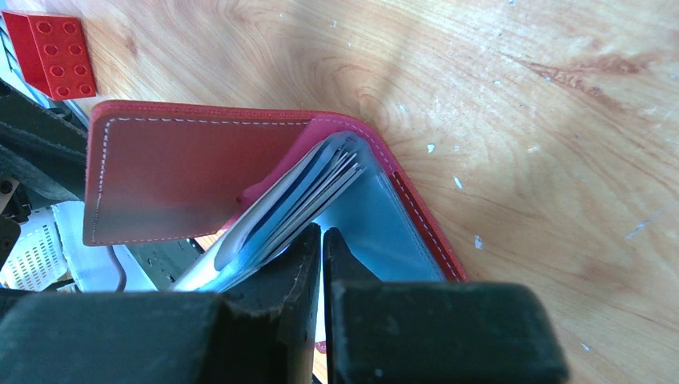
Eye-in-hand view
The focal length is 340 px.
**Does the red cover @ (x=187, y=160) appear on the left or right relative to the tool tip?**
left

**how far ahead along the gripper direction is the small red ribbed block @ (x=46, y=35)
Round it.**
18 cm

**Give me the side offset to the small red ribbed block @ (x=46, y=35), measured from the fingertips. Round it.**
left: 22 cm

